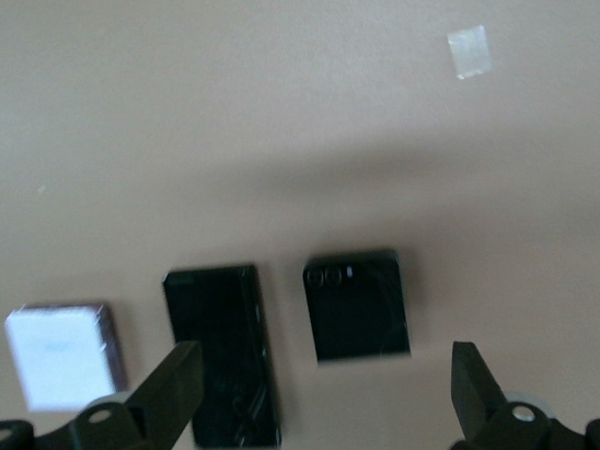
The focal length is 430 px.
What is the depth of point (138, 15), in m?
0.290
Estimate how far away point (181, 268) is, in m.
0.330
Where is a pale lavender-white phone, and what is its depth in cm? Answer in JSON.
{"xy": [60, 355], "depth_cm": 33.2}
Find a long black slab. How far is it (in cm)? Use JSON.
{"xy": [219, 345], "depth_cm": 32.9}
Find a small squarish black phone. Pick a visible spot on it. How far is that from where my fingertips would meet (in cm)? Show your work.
Where the fingertips would meet: at (327, 352), depth ≈ 16.4 cm
Small squarish black phone: at (357, 309), depth ≈ 31.2 cm
Ahead = object depth - fingertip depth = 31.2 - 16.4 = 14.8 cm
Right of the fingertips ≈ 1.3 cm
Down from the fingertips ≈ 2.4 cm
Straight-line distance = √(ahead² + right² + down²) = √(14.8² + 1.3² + 2.4²) = 15.0 cm
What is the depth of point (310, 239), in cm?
32.0
